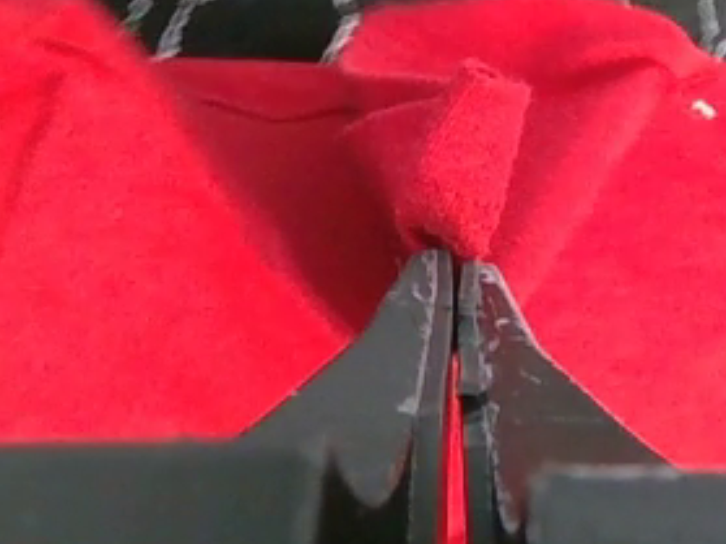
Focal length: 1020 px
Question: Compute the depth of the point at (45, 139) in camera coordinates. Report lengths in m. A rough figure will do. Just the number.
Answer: 0.30

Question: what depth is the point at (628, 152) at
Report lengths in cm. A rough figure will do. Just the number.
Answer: 35

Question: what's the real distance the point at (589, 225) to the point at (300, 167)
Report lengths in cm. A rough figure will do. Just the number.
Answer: 11

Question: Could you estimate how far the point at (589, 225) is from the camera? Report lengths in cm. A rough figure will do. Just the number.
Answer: 35

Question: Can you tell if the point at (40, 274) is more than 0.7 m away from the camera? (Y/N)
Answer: N

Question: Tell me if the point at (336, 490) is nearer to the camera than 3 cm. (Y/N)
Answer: N

